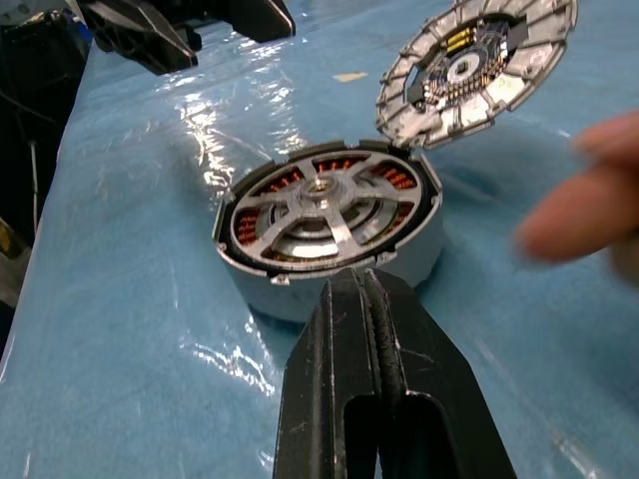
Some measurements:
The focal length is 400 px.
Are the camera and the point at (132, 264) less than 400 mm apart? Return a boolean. True
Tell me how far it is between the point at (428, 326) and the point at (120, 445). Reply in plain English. The distance separating the point at (428, 326) and the point at (120, 445) is roughly 116 mm.
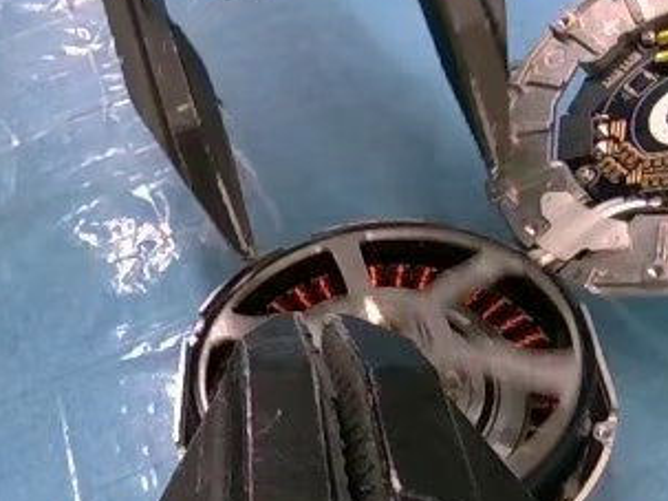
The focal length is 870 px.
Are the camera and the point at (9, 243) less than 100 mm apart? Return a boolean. False
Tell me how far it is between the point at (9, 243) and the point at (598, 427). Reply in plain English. The distance separating the point at (9, 243) and the point at (598, 427) is roughly 188 mm.
